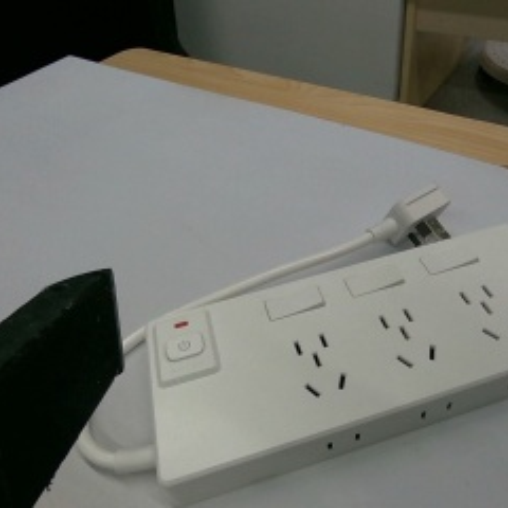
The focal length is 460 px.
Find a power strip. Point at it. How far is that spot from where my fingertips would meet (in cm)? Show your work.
Where the fingertips would meet: pixel (327, 280), depth ≈ 11.2 cm
Power strip: pixel (316, 365), depth ≈ 21.0 cm
Forward = object depth - fingertip depth = 21.0 - 11.2 = 9.8 cm
Right of the fingertips ≈ 0.3 cm
Down from the fingertips ≈ 4.4 cm
Straight-line distance = sqrt(forward^2 + right^2 + down^2) = sqrt(9.8^2 + 0.3^2 + 4.4^2) = 10.7 cm
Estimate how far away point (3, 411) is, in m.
0.06
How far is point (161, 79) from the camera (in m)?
0.56
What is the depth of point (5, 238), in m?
0.33
